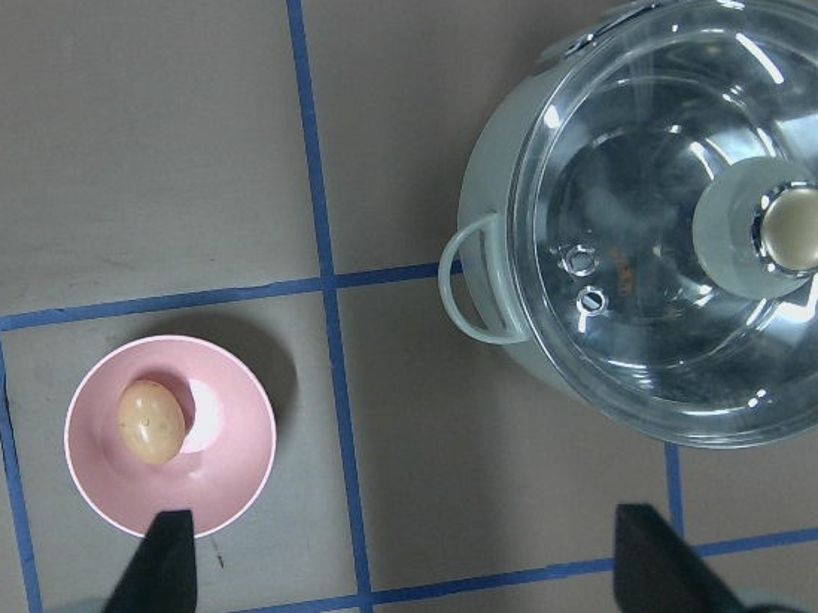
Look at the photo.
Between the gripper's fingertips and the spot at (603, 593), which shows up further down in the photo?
the spot at (603, 593)
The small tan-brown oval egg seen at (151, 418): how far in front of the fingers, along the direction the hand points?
11.5 inches
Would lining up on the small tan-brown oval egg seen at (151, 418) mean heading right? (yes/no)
no
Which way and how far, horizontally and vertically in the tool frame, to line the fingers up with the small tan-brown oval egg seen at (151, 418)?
left: 5.6 inches, then down: 2.7 inches
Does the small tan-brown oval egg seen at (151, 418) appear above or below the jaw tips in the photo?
above
